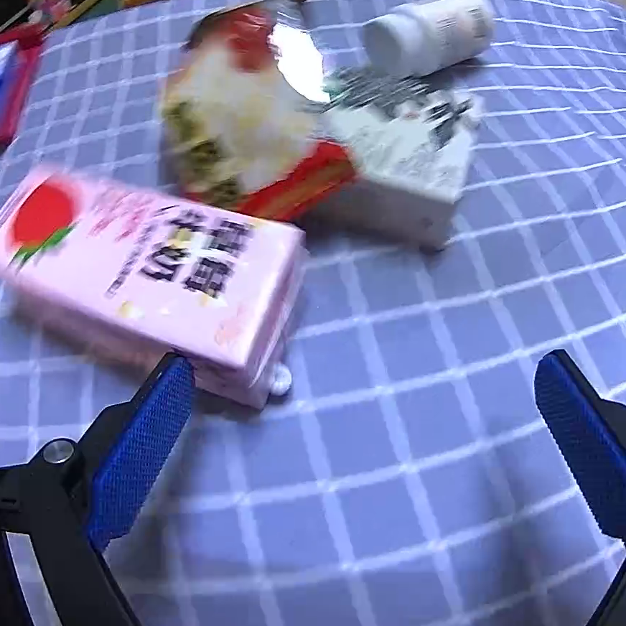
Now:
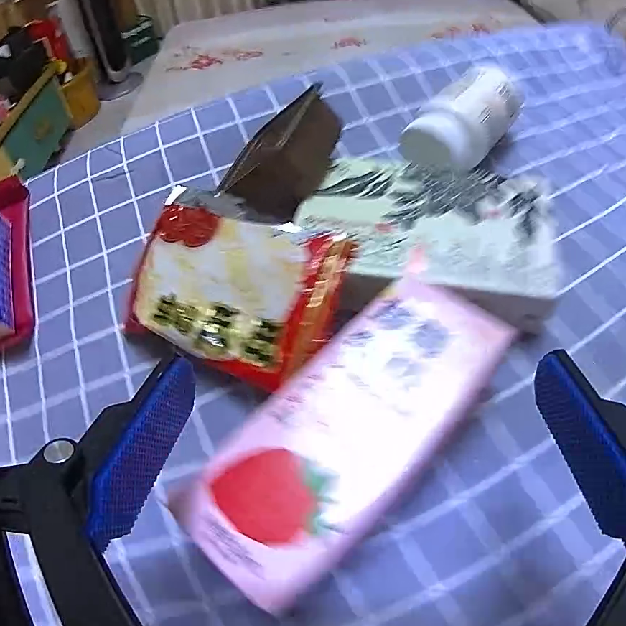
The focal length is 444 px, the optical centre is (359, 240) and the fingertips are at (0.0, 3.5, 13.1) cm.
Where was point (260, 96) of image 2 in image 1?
out of view
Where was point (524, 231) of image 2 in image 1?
[436, 134]
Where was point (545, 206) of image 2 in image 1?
[472, 119]
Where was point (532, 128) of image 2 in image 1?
[508, 63]
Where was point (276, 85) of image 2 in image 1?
out of view
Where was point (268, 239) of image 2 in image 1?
[206, 89]
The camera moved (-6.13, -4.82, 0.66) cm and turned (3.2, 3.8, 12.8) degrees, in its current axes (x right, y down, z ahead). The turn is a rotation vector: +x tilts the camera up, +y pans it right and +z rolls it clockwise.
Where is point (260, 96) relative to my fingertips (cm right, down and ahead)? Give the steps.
Same point in image 1: out of view, so can't triangulate
Depth: about 27.9 cm
Right of the camera: about -6.6 cm
Down from the camera: about -9.6 cm
From the fingertips = (right, down, depth) - fingertips = (-6.6, -9.6, 27.9) - (0.0, 3.5, 13.1) = (-6.6, -13.1, 14.8) cm
Would the fingertips close on that exact spot? no
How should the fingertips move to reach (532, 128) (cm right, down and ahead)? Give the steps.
Same point in image 1: (508, 63)
Lens distortion: large, but it mostly cancels out here
Without the rotation = (508, 63) rotated by (-3.2, -3.8, -12.8) degrees = (435, 70)
Disparity in x = 435 - 532 = -97 px
Pixels from centre = 435 - 359 = 76 px
Depth = (focal length * move right - pixels from centre * move ahead) / disparity = (444 * (-6.13) - 76 * 0.66) / (-97) = (-2721.72 - 50.16) / (-97) = -2771.88 / (-97) = 28.6 cm
Right of the camera: about 12.1 cm
Down from the camera: about -7.8 cm
From the fingertips = (right, down, depth) - fingertips = (12.1, -7.8, 28.6) - (0.0, 3.5, 13.1) = (12.1, -11.3, 15.5) cm
Would the fingertips close on that exact spot? no
